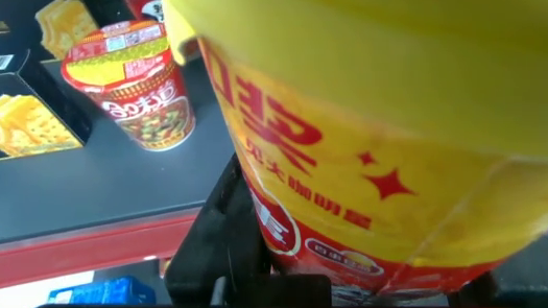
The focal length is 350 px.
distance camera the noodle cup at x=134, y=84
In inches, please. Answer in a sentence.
That's 10.5 inches.
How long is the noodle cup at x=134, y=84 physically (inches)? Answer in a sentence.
It comes to about 4.8 inches.
